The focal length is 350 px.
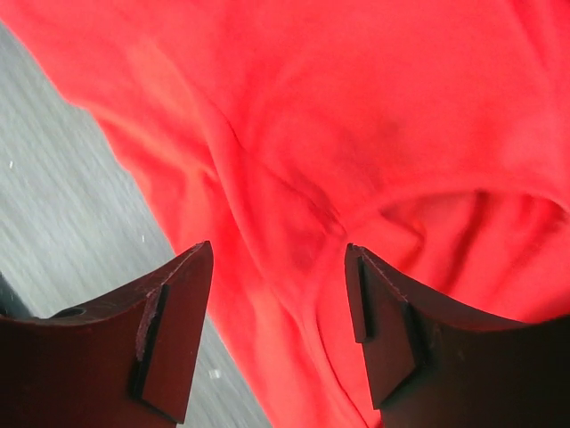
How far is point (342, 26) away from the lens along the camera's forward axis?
173 mm

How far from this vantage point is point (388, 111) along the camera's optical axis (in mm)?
180

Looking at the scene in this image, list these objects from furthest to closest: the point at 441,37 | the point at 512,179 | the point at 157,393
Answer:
the point at 512,179
the point at 441,37
the point at 157,393

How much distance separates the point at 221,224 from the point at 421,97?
0.429 feet

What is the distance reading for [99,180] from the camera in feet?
0.710

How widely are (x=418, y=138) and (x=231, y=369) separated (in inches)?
7.75

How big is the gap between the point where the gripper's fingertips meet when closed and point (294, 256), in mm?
61

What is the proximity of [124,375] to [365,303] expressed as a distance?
3.22 inches

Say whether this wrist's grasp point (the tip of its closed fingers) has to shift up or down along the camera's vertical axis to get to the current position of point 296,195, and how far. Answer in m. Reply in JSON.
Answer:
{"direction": "up", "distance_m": 0.028}

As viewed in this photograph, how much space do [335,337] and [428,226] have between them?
0.312ft

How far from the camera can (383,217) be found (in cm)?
19.8

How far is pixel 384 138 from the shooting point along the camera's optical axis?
0.184 metres

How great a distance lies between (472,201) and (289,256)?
0.108m

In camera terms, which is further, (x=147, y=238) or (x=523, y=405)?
(x=147, y=238)

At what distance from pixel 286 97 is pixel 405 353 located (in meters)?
0.144

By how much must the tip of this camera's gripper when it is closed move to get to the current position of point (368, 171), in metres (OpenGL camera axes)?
(0.047, 0.041, -0.040)

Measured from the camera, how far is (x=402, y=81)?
0.175 metres

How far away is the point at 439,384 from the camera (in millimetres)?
66

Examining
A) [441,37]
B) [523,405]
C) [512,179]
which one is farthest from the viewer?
[512,179]

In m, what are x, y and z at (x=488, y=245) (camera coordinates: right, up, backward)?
(0.117, -0.019, -0.201)

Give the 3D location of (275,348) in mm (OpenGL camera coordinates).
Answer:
(-7, -92, -239)

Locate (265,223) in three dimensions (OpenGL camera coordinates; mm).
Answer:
(-12, -6, -204)

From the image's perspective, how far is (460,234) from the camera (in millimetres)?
201

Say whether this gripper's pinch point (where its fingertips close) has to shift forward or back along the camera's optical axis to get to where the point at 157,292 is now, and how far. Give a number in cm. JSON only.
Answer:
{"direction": "back", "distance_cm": 5.8}

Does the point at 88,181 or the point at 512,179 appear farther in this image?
the point at 88,181

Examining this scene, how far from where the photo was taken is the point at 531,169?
0.191 metres

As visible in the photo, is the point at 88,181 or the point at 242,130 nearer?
the point at 242,130
